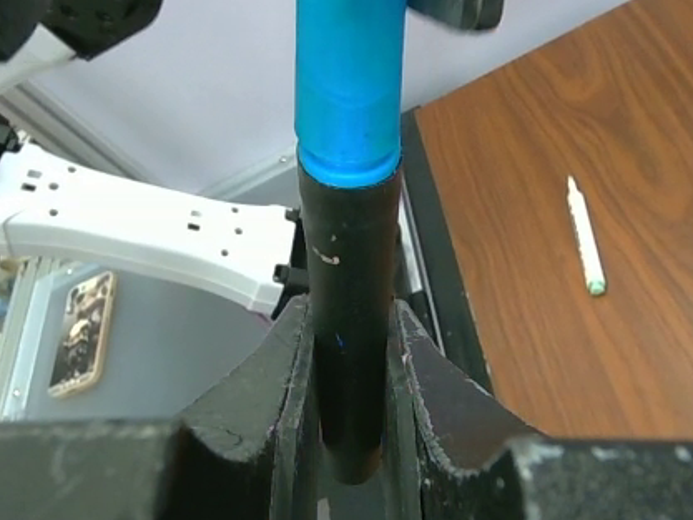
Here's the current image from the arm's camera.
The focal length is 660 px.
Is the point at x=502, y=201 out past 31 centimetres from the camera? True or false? true
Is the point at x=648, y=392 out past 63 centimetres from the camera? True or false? false
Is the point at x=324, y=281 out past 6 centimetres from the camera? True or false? true
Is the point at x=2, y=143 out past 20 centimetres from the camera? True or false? true
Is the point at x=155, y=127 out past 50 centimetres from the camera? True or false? true
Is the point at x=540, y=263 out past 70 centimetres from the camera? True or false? false
